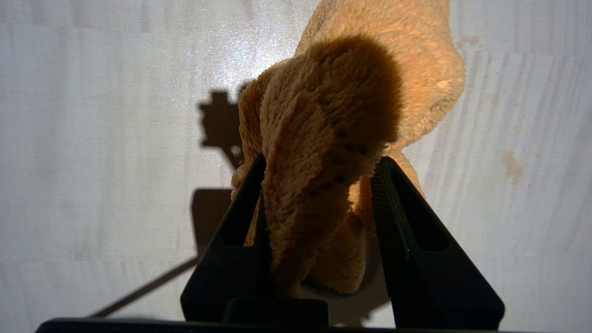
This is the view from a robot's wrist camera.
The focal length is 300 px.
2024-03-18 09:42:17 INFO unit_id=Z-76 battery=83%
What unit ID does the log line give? The unit ID is Z-76.
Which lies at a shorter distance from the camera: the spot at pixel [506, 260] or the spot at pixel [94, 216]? spot at pixel [94, 216]
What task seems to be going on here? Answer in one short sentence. A gripper seems to be grasping or picking up a soft, fuzzy item.
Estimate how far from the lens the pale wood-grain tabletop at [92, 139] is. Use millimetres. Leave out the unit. 163
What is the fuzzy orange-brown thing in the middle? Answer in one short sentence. It is a soft, plush item, possibly a stuffed toy or a fluffy cloth.
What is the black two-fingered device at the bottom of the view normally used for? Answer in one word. Gripping
